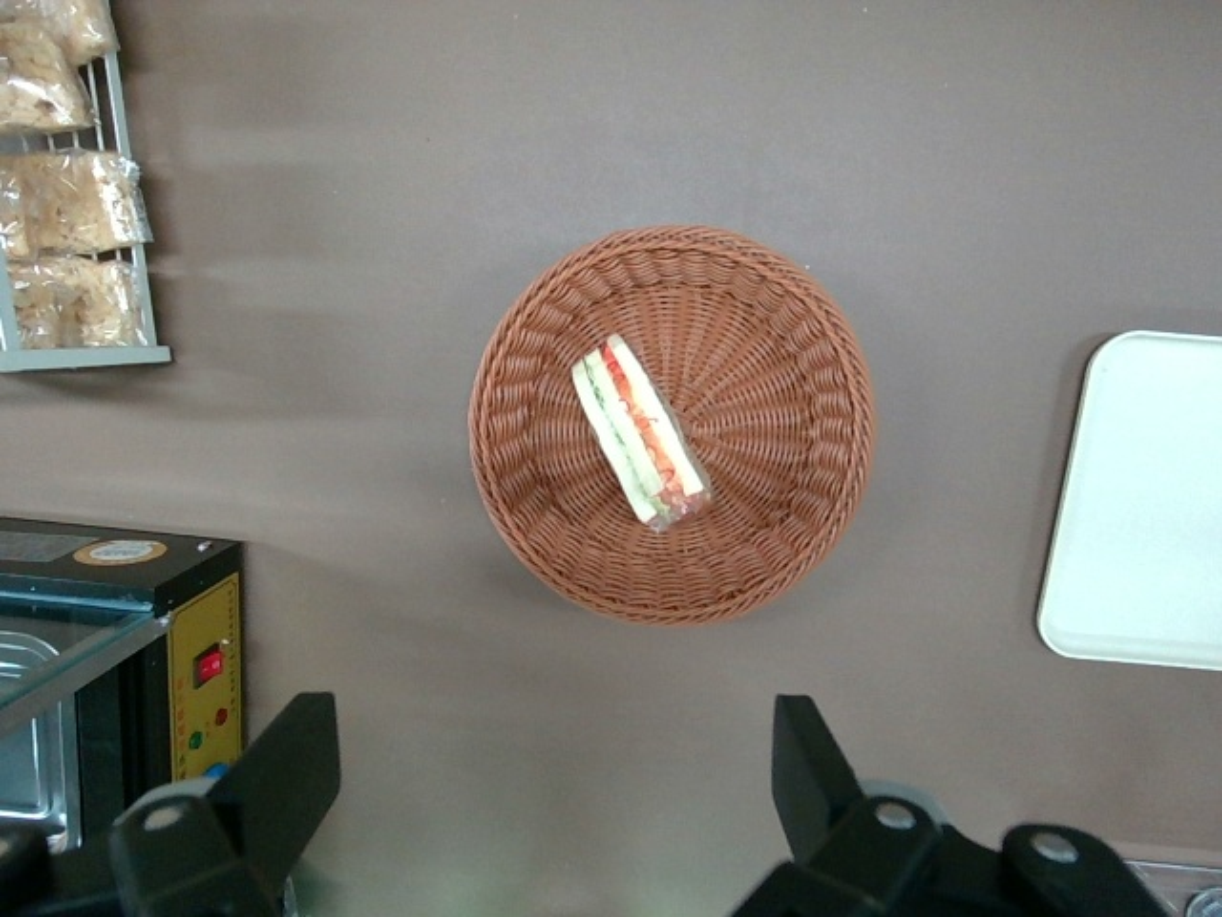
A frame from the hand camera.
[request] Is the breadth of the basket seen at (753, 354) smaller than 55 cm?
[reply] yes
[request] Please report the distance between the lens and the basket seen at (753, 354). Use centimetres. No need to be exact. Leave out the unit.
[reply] 57
